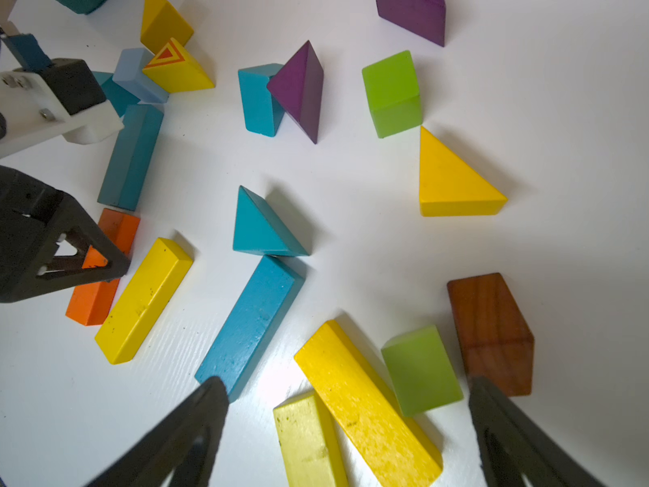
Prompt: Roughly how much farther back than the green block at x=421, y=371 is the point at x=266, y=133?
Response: The point at x=266, y=133 sits 8.7cm further back.

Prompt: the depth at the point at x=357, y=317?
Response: About 16.9cm.

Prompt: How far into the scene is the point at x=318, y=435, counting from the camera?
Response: I'd estimate 15.6cm.

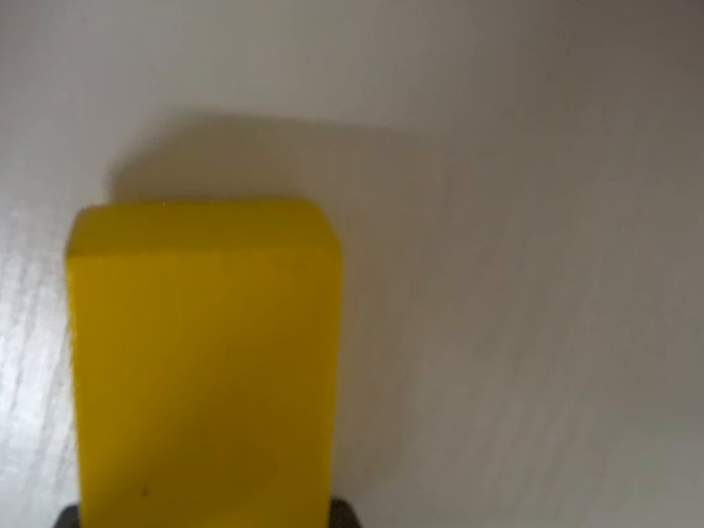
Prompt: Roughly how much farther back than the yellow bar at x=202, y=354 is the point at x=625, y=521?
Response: The point at x=625, y=521 sits 4.1cm further back.

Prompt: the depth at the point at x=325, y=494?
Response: About 8.6cm.

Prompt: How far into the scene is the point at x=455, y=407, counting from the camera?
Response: I'd estimate 10.5cm.

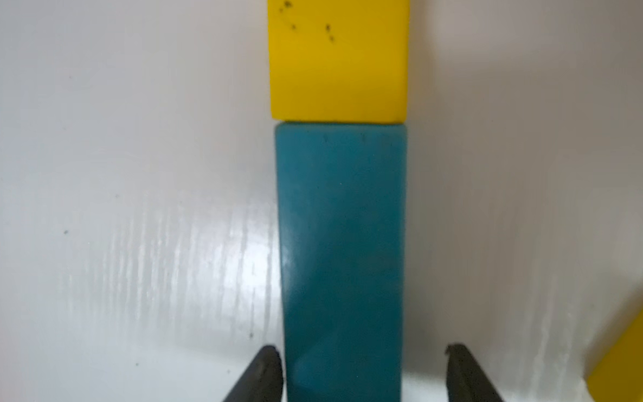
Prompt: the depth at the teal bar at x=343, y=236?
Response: About 8.6cm.

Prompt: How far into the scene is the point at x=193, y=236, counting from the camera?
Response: I'd estimate 10.5cm.

